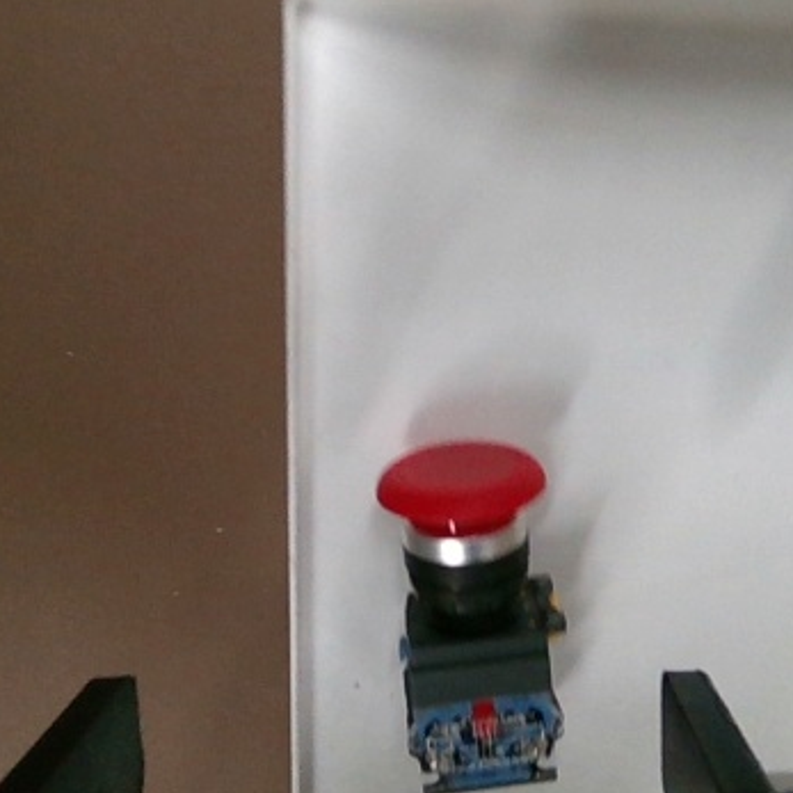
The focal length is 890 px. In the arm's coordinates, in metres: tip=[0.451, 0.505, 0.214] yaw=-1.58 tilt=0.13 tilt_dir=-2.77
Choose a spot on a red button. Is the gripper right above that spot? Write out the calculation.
Red button: at (471, 487)
Where the gripper would land: (403, 554)
Error right in the picture ≈ 0.017 m
Error up in the picture ≈ 0.018 m
Picture right, in the arm's axes = (cos(yaw), sin(yaw)) = (cos(-1.58), sin(-1.58)) = (-0.009, -1.000)
Picture up, in the arm's axes = (-sin(yaw), cos(yaw)) = (1.000, -0.009)
Move = error right * picture right + error up * picture up = 0.017 * (-0.009, -1.000) + 0.018 * (1.000, -0.009) = (0.018, -0.017) m
New position = tip + move = (0.451, 0.505) + (0.018, -0.017) = (0.469, 0.488) m
Distance to move = sqrt(0.018^2 + (-0.017)^2) = 0.025 m
Lined up (within 0.02 m)? 0.025 >= 0.02, so no
